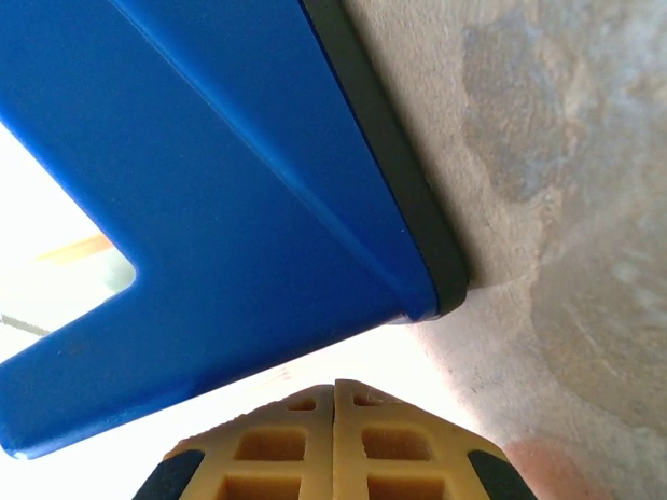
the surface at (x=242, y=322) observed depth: 6 cm.
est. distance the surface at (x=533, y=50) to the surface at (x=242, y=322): 5 cm.
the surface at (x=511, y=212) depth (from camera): 5 cm.
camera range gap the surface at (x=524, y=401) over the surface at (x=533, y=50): 3 cm.
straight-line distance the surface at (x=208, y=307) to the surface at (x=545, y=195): 4 cm.
